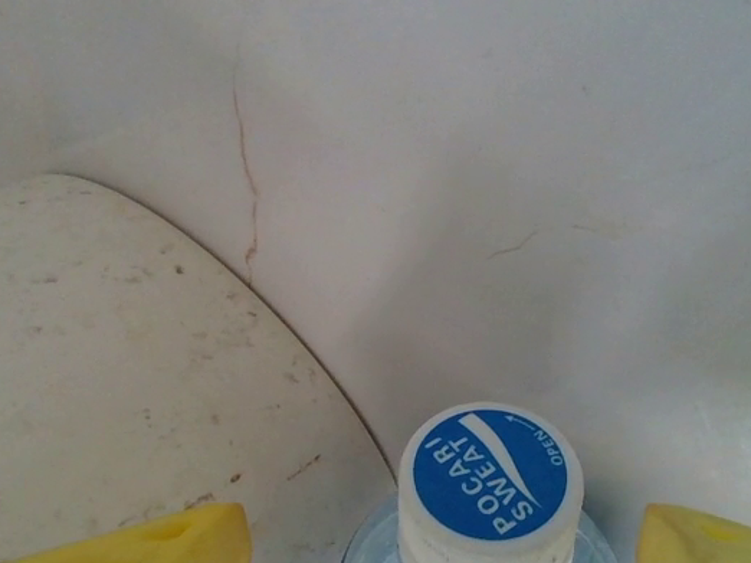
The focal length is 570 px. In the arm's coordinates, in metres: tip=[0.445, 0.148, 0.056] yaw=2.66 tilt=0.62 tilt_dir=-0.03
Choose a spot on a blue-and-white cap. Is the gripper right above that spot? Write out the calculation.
Blue-and-white cap: at (488, 477)
Where the gripper would land: (444, 532)
Offset right in the picture ≈ 0.004 m
Offset up in the picture ≈ 0.010 m
Picture right, in the arm's axes = (cos(yaw), sin(yaw)) = (cos(2.66), sin(2.66)) = (-0.886, 0.463)
Picture up, in the arm's axes = (-sin(yaw), cos(yaw)) = (-0.463, -0.886)
Move = offset right × picture right + offset up × picture up = 0.004 × (-0.886, 0.463) + 0.010 × (-0.463, -0.886) = (-0.008, -0.007) m
Goal = tip + move = (0.445, 0.148) + (-0.008, -0.007) = (0.437, 0.141) m
Distance to move = √((-0.008)² + (-0.007)²) = 0.011 m
Lined up (within 0.02 m)? 0.011 < 0.02, so yes
